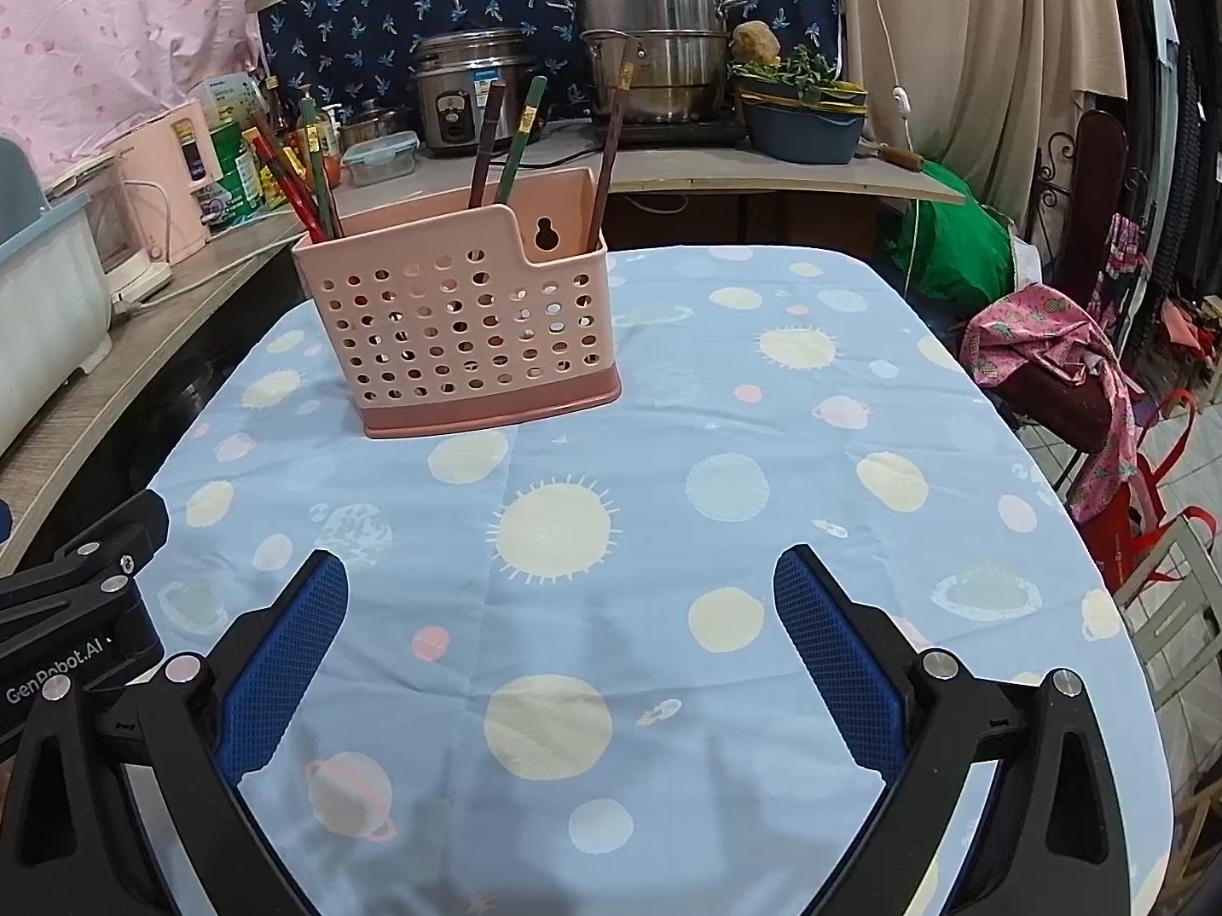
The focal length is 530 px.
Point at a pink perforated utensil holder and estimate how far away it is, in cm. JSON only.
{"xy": [460, 318], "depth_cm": 30.9}
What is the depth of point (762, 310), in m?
0.430
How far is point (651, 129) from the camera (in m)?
0.833
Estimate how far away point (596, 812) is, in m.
0.162
